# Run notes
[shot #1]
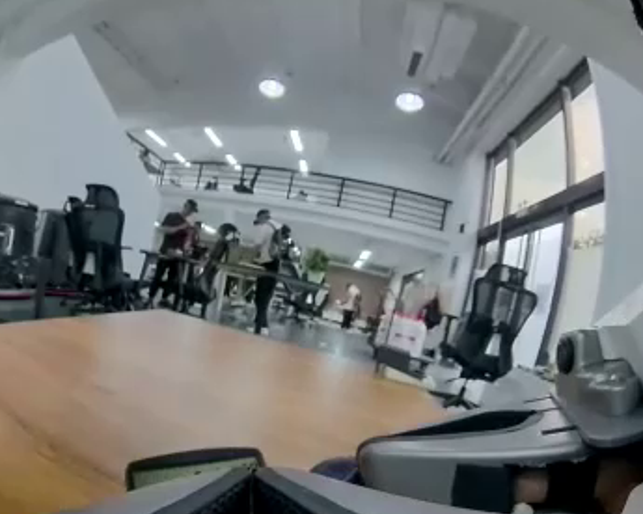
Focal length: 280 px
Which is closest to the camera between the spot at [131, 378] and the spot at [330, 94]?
spot at [131, 378]

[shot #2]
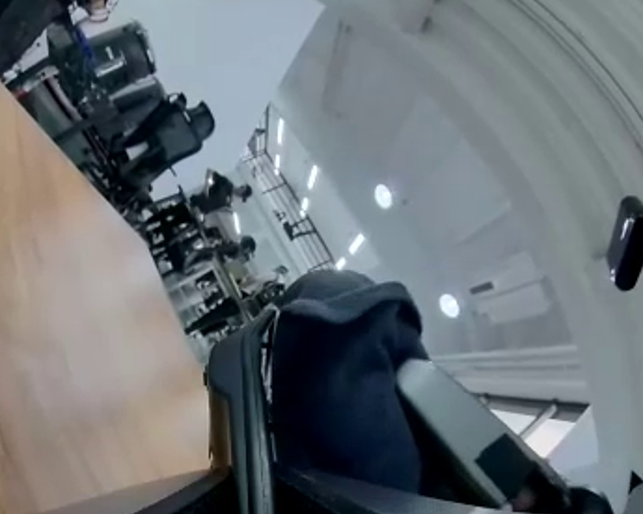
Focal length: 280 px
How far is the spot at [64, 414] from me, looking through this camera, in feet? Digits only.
0.5

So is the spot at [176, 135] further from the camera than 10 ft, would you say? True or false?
False.

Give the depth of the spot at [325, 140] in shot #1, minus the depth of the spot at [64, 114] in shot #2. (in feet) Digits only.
16.0

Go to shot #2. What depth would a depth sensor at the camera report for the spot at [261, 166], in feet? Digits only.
23.3

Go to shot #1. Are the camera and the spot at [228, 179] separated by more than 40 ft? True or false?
False.

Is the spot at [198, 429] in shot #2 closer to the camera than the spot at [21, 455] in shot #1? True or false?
False.

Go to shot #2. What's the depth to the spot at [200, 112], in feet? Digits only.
6.1

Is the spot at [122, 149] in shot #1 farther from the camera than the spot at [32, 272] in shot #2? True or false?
True.

